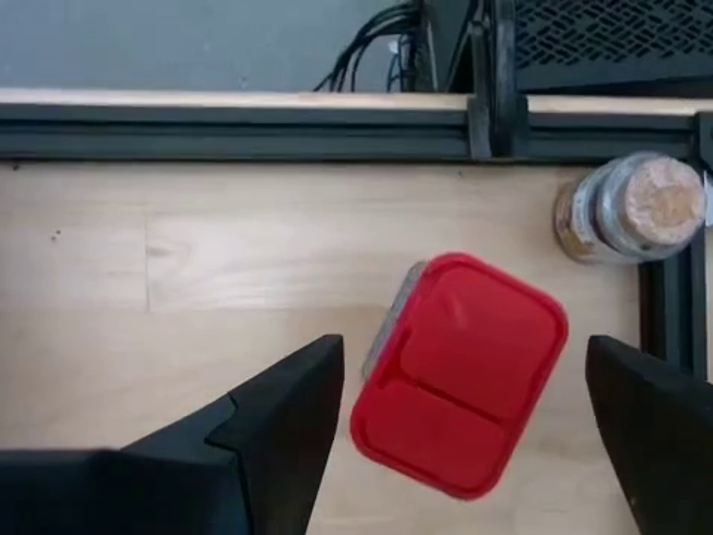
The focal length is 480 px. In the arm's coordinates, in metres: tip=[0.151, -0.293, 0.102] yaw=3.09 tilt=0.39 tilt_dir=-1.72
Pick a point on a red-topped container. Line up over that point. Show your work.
Red-topped container: at (468, 347)
Spot straight below the gripper: (452, 337)
Offset right in the image ≈ 0.004 m
Offset up in the image ≈ -0.003 m
Image right, in the arm's axes = (cos(yaw), sin(yaw)) = (cos(3.09), sin(3.09)) = (-0.999, 0.052)
Image up, in the arm's axes = (-sin(yaw), cos(yaw)) = (-0.052, -0.999)
Move = offset right * image right + offset up * image up = 0.004 * (-0.999, 0.052) + (-0.003) * (-0.052, -0.999) = (-0.004, 0.003) m
Target = tip + move = (0.151, -0.293) + (-0.004, 0.003) = (0.147, -0.290) m
Length of the move = sqrt((-0.004)^2 + 0.003^2) = 0.005 m
Lined up before moving (within 0.02 m)? 0.005 < 0.02, so yes
